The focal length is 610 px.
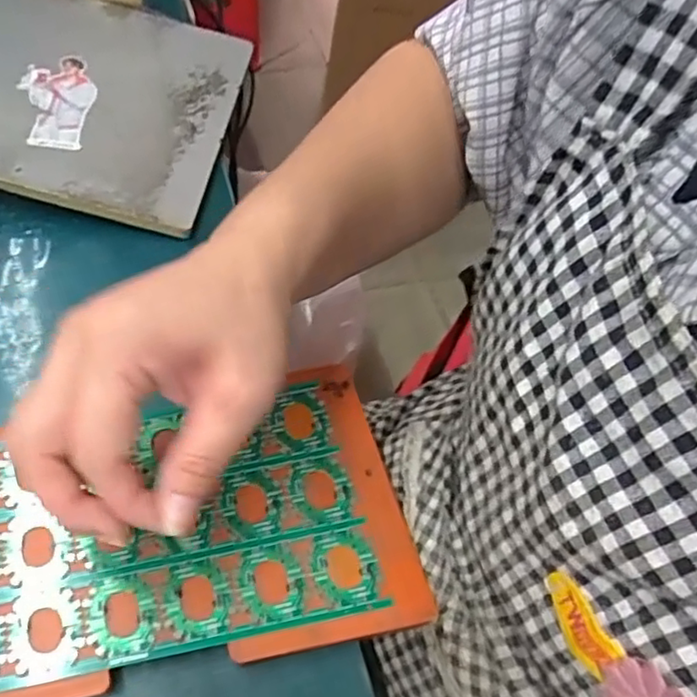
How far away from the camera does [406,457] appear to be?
38.4 centimetres

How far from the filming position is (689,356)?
19.9cm

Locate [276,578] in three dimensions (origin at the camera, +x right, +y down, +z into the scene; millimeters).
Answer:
(-34, 105, 262)

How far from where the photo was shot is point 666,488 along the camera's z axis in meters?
0.20

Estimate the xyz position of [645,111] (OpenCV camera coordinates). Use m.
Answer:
(0.090, -0.071, 0.244)

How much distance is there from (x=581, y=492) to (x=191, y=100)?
379 mm

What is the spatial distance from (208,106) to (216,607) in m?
0.36

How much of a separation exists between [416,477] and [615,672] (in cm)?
17.0

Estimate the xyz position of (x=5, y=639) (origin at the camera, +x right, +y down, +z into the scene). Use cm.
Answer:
(-14.8, 12.5, 22.1)

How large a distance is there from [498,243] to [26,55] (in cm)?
35.6

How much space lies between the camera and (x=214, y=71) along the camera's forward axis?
48.2 centimetres

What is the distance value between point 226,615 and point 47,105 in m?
0.36

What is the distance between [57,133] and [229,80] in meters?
0.14

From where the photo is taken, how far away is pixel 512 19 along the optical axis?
1.025ft

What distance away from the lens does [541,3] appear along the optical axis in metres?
0.31

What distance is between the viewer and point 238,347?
0.21 metres

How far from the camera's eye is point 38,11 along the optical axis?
0.47m

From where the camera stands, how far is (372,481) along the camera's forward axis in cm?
30.4
